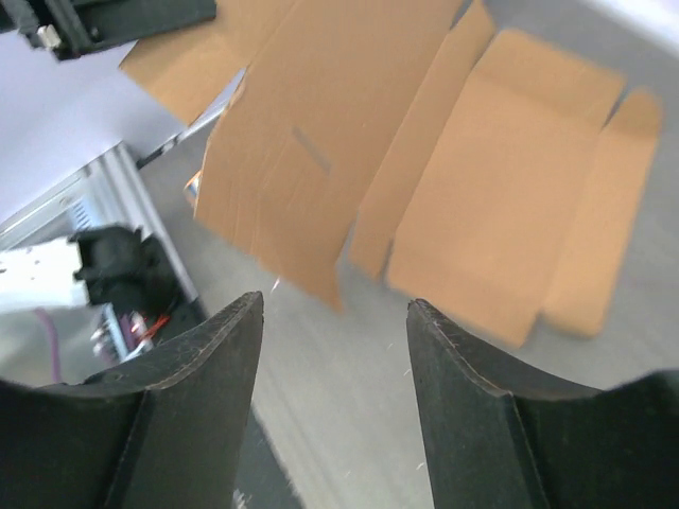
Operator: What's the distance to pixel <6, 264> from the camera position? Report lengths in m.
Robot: I'd estimate 0.410 metres.
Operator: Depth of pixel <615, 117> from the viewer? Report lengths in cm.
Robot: That's 51.6 centimetres.
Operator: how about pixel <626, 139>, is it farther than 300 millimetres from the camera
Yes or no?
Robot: yes
